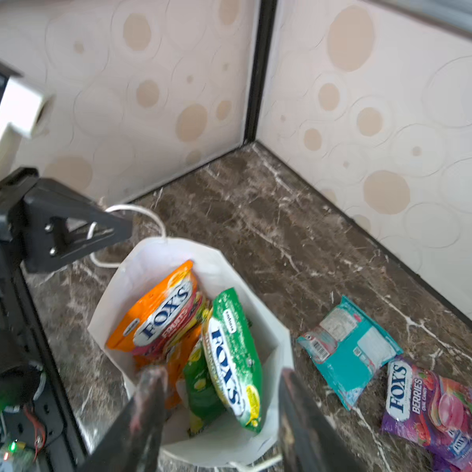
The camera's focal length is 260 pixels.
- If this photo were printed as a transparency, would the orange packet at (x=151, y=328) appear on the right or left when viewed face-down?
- right
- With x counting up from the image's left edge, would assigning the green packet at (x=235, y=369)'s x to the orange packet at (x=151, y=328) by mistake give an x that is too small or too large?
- too large
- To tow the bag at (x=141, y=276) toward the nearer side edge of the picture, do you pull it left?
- yes
